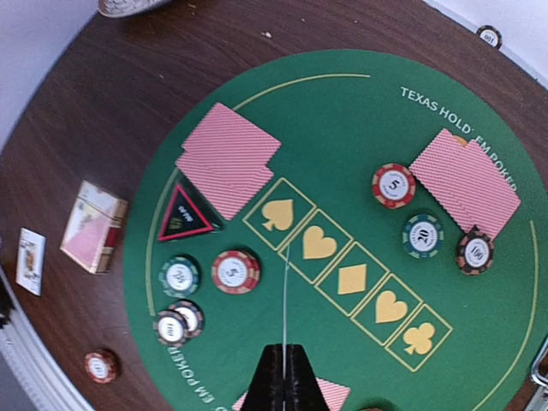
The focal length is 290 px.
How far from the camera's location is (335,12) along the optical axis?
11.93 inches

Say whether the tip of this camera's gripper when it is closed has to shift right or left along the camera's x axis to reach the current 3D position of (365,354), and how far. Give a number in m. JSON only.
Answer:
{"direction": "right", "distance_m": 0.079}

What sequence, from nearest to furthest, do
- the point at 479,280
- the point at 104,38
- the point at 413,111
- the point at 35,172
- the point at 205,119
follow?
the point at 479,280 → the point at 413,111 → the point at 205,119 → the point at 35,172 → the point at 104,38

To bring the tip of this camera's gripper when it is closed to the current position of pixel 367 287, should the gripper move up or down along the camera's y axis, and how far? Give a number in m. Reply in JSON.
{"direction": "down", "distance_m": 0.021}

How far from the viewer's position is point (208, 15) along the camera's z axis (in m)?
0.331

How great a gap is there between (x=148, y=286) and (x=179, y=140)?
0.522 feet

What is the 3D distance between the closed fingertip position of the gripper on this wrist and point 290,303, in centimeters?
16.6

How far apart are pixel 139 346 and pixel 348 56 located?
39.3 centimetres

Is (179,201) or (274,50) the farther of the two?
(274,50)

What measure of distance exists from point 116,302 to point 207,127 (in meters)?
0.222

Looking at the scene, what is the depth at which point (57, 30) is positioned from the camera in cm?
36.8

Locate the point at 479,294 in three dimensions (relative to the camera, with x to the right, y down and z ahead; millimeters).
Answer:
(195, 88, 227)

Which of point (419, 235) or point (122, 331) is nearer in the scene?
point (419, 235)

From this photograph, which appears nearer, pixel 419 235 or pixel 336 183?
pixel 419 235

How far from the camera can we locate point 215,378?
0.251 meters

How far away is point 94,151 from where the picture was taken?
0.321 metres

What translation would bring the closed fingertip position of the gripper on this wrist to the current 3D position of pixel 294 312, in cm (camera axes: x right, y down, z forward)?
(1.4, 4.4, 16.0)

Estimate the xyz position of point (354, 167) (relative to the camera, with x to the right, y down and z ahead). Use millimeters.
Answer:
(72, -34, 266)

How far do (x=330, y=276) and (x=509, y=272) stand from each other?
19.0 cm

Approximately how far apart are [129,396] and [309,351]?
0.226 m

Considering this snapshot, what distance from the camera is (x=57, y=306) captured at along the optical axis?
0.295 metres

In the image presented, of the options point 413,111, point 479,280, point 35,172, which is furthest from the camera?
point 35,172

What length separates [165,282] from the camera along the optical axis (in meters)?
0.268

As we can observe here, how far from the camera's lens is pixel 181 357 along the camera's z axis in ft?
0.851

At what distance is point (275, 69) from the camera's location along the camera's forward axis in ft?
0.972

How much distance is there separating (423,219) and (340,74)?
171mm

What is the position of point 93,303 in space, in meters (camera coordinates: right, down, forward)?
(-0.222, 0.120, 0.287)
